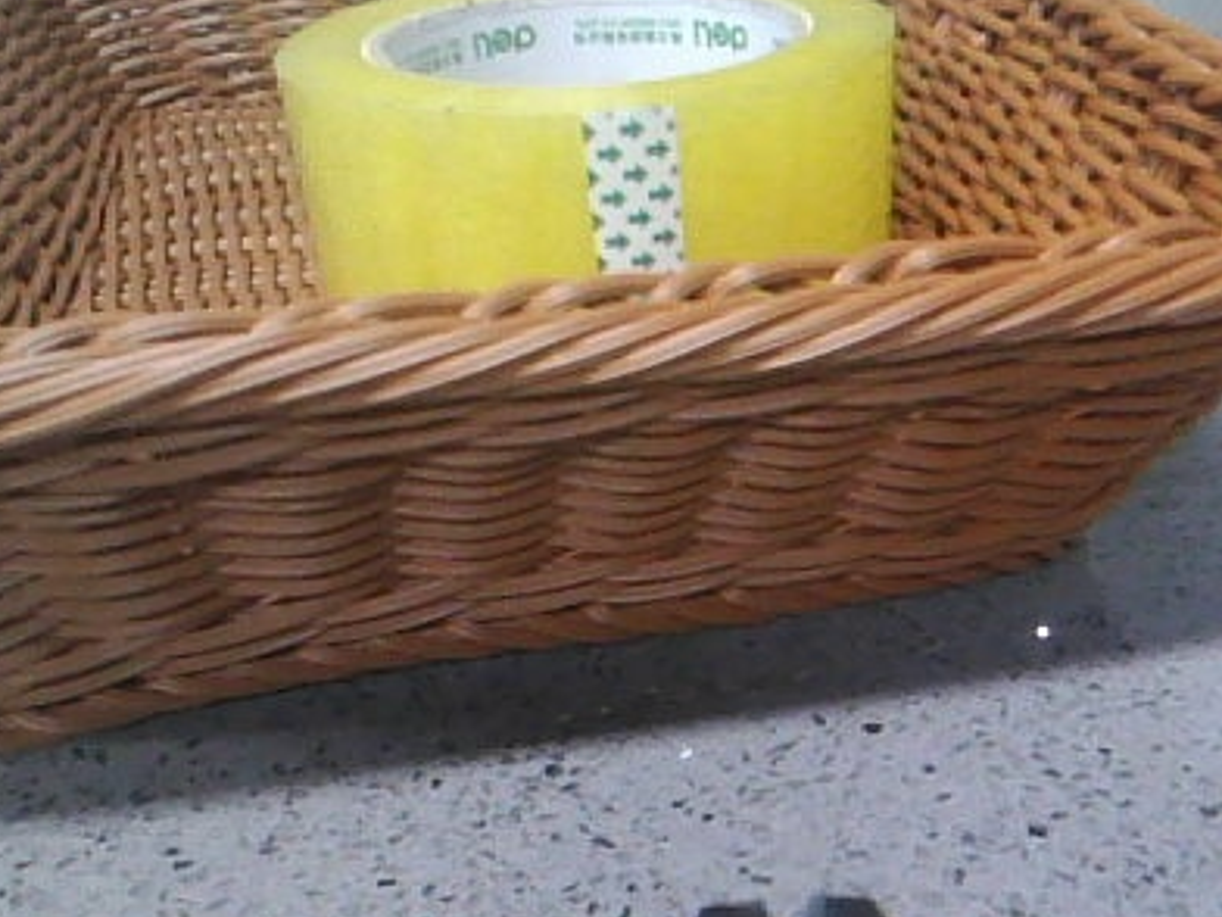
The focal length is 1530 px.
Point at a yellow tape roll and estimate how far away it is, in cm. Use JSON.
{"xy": [515, 126], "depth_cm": 24.0}
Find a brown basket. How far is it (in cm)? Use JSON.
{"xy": [107, 475], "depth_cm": 17.0}
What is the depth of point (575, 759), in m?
0.214
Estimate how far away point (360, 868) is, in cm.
19.6
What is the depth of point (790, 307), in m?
0.177
